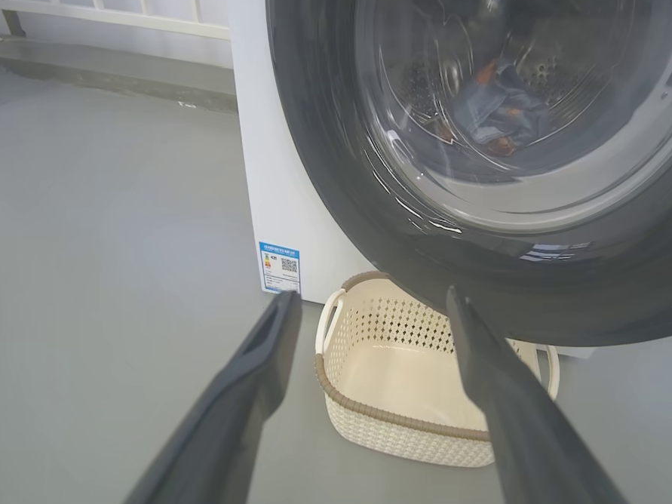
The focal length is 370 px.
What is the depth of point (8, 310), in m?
0.550
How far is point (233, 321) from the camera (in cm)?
59.7
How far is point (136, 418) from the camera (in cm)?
45.6
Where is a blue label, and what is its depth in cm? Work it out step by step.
Location: (279, 267)
Opposite edges: (260, 267), (300, 266)
Size in pixels = sqrt((300 - 260)**2 + (267 - 266)**2) = 40 px
Real size ~ 6.7 cm
Depth = focal length * real size / size in pixels = 370 * 6.7 / 40 = 62.0 cm
